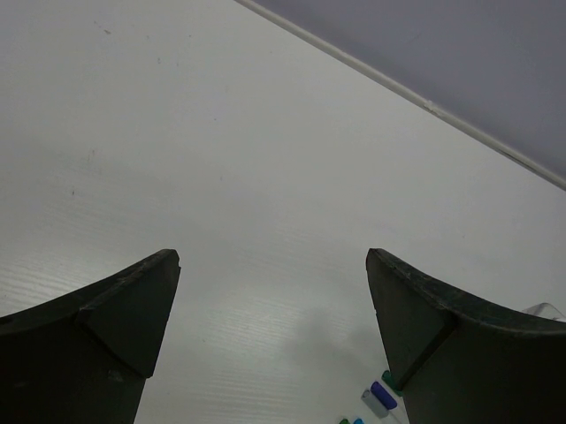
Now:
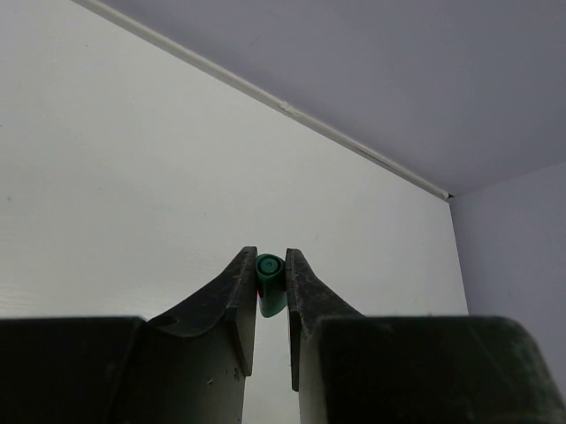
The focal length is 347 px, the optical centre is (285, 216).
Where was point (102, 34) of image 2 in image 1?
[279, 41]
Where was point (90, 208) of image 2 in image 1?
[273, 191]
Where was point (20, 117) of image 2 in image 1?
[224, 112]
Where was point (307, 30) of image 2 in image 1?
[470, 25]
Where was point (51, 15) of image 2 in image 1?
[244, 28]
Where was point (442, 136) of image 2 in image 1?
out of view
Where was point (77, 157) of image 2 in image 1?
[263, 147]
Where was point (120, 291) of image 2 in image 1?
[296, 267]
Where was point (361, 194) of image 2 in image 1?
[506, 197]
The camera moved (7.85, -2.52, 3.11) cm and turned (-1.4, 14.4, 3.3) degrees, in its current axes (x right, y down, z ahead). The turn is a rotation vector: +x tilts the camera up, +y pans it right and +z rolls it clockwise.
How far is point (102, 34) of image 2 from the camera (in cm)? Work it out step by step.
Same point in image 1: (279, 41)
Lens distortion: small
Without the rotation = (279, 41) rotated by (1.4, -14.4, -3.3) degrees = (178, 26)
Parallax in x = 178 - 102 = 76 px
Pixels from centre = 178 - 285 = -107 px
Depth = (focal length * move right - pixels from centre * move ahead) / parallax = (347 * 7.85 - (-107) * 3.11) / 76 = (2723.95 - (-332.77)) / 76 = 3056.72 / 76 = 40.2 cm
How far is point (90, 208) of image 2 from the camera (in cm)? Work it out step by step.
Same point in image 1: (273, 191)
Lens distortion: small
Without the rotation = (273, 191) rotated by (1.4, -14.4, -3.3) degrees = (181, 185)
Parallax in x = 181 - 90 = 91 px
Pixels from centre = 181 - 285 = -104 px
Depth = (focal length * move right - pixels from centre * move ahead) / parallax = (347 * 7.85 - (-104) * 3.11) / 91 = (2723.95 - (-323.44)) / 91 = 3047.39 / 91 = 33.5 cm
